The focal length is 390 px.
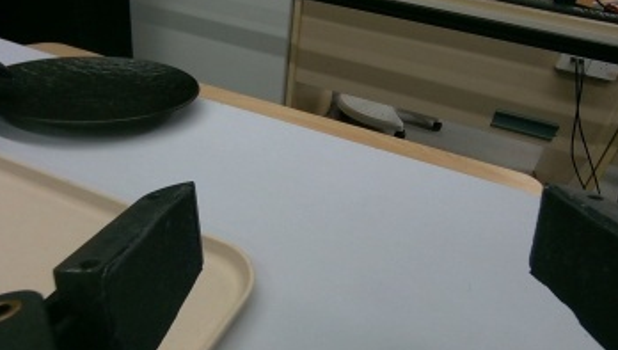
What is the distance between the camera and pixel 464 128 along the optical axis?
82.07 inches

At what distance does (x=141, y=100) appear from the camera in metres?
0.438

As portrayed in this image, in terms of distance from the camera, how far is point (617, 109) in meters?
1.114

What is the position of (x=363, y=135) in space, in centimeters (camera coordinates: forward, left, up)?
(49.6, -7.1, 5.0)

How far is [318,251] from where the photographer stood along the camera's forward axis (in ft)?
0.886

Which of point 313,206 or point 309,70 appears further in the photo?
point 309,70

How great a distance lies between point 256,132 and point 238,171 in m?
0.082

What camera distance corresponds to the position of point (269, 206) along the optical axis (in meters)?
0.307

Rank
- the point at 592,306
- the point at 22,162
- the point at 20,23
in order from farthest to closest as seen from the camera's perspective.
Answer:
the point at 20,23
the point at 22,162
the point at 592,306

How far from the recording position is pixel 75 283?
6.2cm

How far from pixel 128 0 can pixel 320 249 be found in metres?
1.431

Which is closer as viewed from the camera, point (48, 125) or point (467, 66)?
point (48, 125)

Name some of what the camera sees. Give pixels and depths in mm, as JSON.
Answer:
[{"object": "plate", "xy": [80, 87], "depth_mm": 447}, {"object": "wooden desk", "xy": [451, 43], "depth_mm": 1239}]

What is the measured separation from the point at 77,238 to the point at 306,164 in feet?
0.645

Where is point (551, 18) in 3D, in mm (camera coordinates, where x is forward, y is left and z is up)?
(1082, -709, 457)

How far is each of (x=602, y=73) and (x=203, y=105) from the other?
1.193 meters

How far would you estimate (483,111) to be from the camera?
129.1 centimetres

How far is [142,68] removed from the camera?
0.489m
